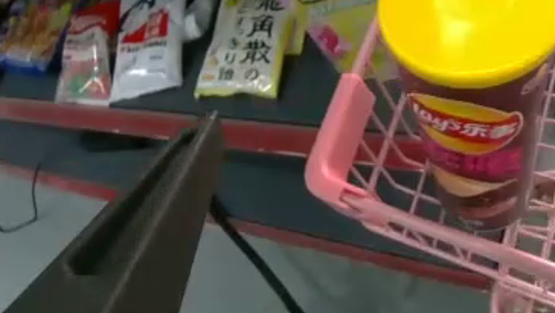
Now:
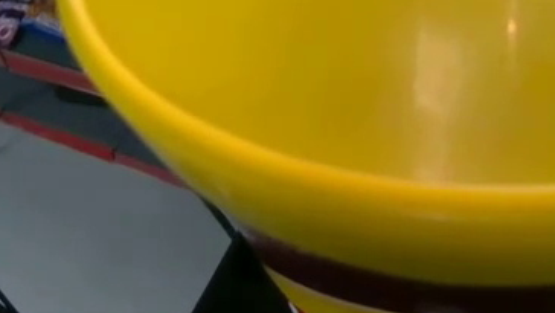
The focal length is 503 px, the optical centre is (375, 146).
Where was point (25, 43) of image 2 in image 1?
[5, 83]
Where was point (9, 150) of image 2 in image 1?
[52, 212]
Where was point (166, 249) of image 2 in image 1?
[205, 299]
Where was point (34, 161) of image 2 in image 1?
[72, 219]
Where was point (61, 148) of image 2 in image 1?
[96, 202]
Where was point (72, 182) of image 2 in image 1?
hidden
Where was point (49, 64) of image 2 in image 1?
[23, 101]
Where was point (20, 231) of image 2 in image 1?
hidden
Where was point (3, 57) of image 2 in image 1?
out of view
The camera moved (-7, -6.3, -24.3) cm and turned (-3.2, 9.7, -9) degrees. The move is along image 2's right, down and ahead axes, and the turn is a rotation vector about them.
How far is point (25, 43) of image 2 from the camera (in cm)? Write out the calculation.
Same point in image 1: (5, 83)
Lens distortion: small
With the camera's turn undone = (5, 83) rotated by (3.2, -9.7, 9) degrees = (-132, -33)
Shift in x = -132 - 25 = -157 px
Pixels from centre = -132 - 375 = -507 px
Depth = (focal length × move right - pixels from centre × move ahead) / shift = (503 × (-7) - (-507) × (-24.3)) / (-157) = (-3521 - 12320.1) / (-157) = -15841.1 / (-157) = 100.9 cm
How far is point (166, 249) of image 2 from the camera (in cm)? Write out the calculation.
Same point in image 1: (205, 299)
Lens distortion: small
With the camera's turn undone = (205, 299) rotated by (3.2, -9.7, 9) degrees = (85, 243)
Shift in x = 85 - 166 = -81 px
Pixels from centre = 85 - 375 = -290 px
Depth = (focal length × move right - pixels from centre × move ahead) / shift = (503 × (-7) - (-290) × (-24.3)) / (-81) = (-3521 - 7047) / (-81) = -10568 / (-81) = 130.5 cm
